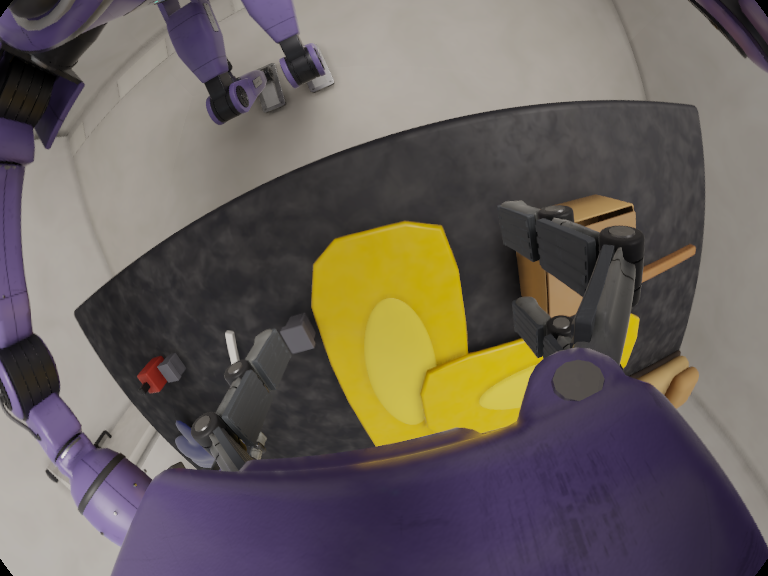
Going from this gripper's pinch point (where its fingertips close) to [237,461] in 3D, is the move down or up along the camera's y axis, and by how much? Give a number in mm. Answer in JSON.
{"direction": "down", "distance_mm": 42}

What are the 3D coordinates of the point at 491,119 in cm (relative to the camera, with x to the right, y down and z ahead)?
(14.9, -23.4, 32.6)

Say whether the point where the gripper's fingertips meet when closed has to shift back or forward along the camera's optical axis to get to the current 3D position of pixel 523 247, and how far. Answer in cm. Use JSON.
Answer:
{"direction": "back", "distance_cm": 3.6}

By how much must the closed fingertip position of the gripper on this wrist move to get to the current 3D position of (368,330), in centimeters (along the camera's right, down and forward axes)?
(-2.8, 5.5, 29.0)

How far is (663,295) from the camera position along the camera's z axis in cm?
45.4

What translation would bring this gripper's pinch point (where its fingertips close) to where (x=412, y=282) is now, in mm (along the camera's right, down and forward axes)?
(37, -19, 262)

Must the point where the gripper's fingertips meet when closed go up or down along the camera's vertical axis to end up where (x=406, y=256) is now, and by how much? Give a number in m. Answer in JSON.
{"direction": "up", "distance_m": 0.055}

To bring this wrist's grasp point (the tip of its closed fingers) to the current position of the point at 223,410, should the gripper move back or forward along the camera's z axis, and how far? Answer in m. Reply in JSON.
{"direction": "back", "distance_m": 0.050}

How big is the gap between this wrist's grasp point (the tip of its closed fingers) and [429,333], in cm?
31.3

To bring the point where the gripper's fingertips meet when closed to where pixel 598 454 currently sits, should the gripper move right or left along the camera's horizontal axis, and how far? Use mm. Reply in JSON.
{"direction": "right", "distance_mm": 18}

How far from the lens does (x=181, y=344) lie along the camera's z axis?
467 millimetres

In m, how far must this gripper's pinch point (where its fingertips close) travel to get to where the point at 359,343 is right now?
0.317

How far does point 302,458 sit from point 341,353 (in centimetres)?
42.8

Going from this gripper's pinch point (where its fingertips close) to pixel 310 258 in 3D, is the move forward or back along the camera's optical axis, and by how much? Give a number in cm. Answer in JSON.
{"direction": "forward", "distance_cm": 25.8}

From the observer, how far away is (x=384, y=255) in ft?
1.283

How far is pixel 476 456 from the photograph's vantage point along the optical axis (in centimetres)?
2.6

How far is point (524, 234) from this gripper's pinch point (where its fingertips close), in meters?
0.076

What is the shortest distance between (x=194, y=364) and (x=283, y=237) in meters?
0.358

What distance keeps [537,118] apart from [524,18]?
43.41 inches

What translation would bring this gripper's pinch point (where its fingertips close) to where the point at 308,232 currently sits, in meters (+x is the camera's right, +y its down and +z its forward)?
(-0.112, -0.090, 0.242)
